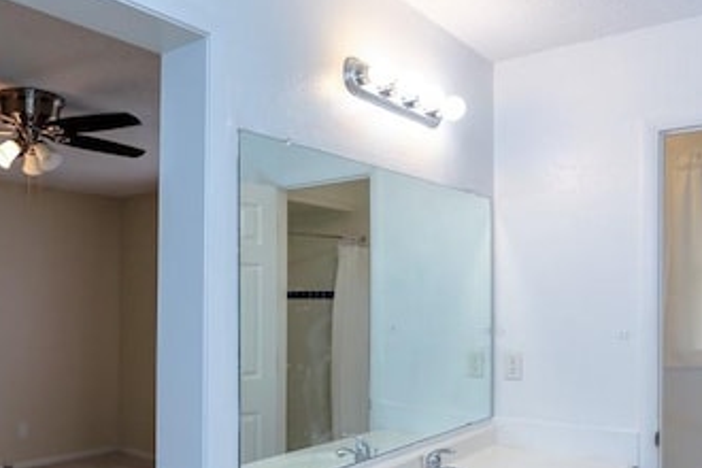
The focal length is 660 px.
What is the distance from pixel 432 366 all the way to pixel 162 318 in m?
1.25

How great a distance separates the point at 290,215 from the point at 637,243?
1.38m

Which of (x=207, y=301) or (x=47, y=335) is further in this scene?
(x=47, y=335)

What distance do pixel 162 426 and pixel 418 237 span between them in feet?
4.08

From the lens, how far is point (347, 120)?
6.67 ft

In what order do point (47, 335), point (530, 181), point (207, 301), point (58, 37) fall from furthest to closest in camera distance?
1. point (47, 335)
2. point (530, 181)
3. point (58, 37)
4. point (207, 301)

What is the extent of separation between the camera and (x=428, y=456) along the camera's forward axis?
207 centimetres

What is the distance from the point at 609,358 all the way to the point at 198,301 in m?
1.72

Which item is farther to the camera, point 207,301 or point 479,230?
point 479,230

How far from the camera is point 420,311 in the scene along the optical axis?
8.13 feet

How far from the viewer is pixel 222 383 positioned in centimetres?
150

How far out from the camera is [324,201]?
199cm

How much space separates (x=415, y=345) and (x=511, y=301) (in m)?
0.56

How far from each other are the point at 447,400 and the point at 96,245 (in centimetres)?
412

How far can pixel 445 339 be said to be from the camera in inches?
101

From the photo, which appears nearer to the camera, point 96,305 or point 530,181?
point 530,181

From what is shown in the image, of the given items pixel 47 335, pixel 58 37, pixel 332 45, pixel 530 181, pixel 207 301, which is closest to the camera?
pixel 207 301

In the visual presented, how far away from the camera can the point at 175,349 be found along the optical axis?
1.51 metres

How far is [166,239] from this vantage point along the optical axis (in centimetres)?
156

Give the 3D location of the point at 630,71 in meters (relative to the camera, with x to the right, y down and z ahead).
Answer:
(1.02, -0.58, 2.63)

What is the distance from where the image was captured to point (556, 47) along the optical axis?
9.05 ft

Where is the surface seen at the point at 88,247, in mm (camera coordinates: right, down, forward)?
(-2305, 125, 5583)

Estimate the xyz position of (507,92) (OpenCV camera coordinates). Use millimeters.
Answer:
(630, -568, 2878)
